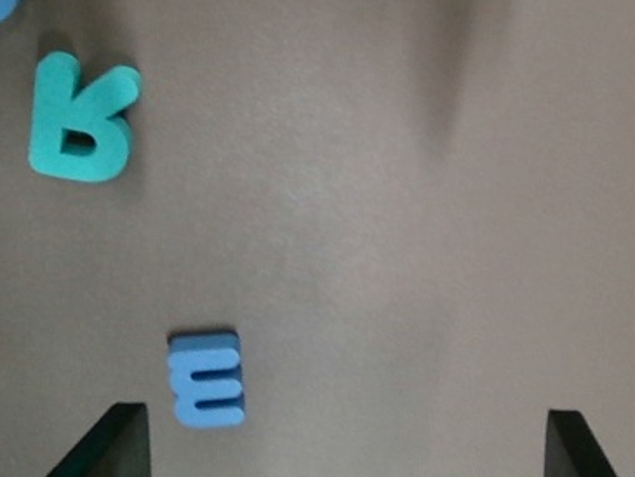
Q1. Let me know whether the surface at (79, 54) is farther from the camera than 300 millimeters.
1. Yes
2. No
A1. 2. No

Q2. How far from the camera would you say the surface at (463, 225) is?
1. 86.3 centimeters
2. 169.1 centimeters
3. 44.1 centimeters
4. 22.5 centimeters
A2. 4. 22.5 centimeters

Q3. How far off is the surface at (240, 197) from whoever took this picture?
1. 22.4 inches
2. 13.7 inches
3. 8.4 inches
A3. 3. 8.4 inches

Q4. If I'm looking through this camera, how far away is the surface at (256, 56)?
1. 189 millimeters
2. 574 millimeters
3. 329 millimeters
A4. 1. 189 millimeters

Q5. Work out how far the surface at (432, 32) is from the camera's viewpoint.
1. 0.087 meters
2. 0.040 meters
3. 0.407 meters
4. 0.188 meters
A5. 4. 0.188 meters

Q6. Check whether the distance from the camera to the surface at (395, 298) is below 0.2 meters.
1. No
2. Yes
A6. 1. No

